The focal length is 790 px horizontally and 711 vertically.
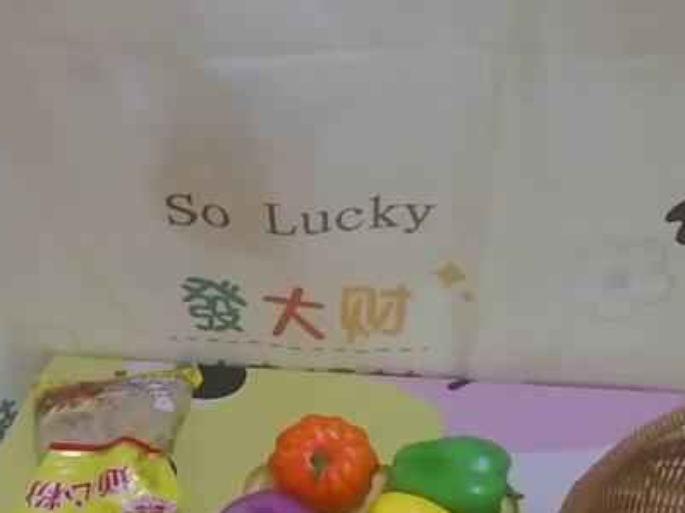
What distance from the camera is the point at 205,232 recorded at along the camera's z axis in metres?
0.650

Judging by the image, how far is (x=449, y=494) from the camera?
0.547 meters

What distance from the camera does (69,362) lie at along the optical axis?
2.431 ft

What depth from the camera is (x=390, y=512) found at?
532 millimetres

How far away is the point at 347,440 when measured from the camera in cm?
58.9

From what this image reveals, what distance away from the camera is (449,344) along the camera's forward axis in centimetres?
70.5

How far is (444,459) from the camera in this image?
557 millimetres

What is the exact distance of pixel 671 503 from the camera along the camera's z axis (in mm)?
537

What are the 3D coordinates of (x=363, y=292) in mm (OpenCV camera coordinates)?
(18, 35, 675)

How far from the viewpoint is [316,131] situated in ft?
1.940

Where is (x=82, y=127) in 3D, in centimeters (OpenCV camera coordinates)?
(-19.0, -10.3, 60.1)
